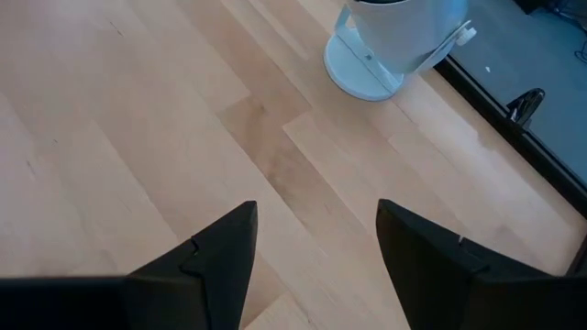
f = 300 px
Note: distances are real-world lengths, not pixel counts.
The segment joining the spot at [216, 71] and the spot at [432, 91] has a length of 27 centimeters.
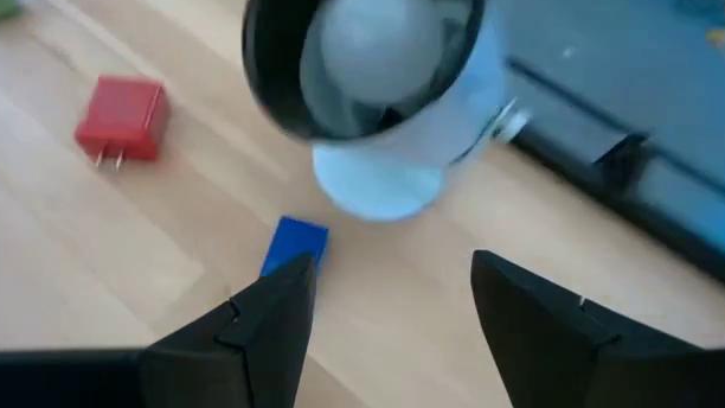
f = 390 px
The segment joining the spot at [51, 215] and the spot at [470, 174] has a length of 31 centimeters.
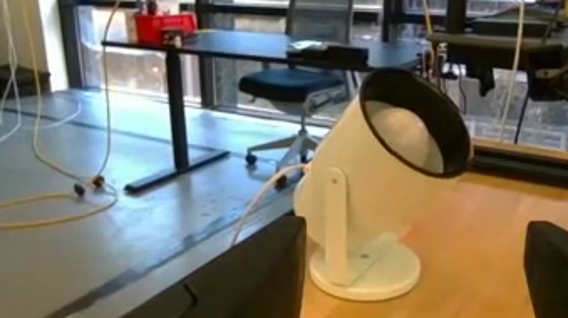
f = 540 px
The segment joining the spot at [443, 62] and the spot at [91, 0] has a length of 413 centimeters.
